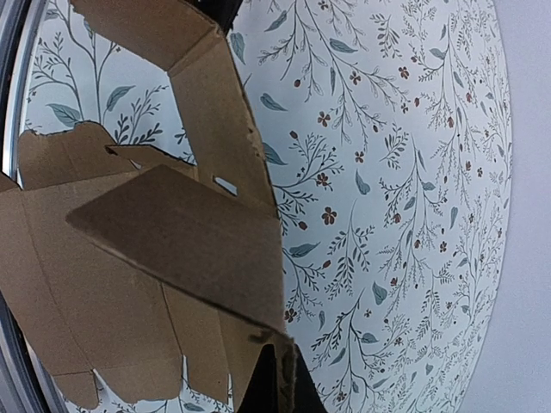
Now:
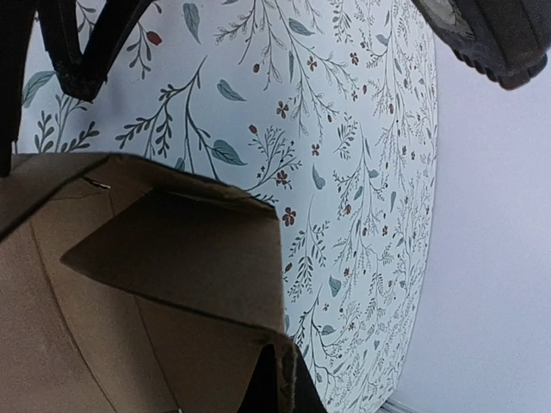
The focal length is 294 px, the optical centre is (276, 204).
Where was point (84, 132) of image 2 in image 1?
[151, 130]
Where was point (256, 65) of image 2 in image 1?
[297, 81]
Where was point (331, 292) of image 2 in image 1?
[374, 299]
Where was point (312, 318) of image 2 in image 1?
[351, 322]
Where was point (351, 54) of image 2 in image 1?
[400, 68]
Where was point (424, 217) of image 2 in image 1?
[494, 240]
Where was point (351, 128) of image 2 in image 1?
[401, 139]
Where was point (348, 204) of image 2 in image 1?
[397, 213]
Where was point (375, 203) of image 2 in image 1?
[431, 216]
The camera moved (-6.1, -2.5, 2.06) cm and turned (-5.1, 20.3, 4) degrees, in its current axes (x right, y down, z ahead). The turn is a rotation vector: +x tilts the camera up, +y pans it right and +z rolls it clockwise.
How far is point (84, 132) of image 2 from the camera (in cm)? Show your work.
Match in image 1: (151, 130)
Lens distortion: too large to triangulate
Depth ~ 13.9 cm
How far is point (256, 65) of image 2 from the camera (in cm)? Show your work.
Match in image 1: (297, 81)
Lens distortion: too large to triangulate
Depth ~ 21.3 cm
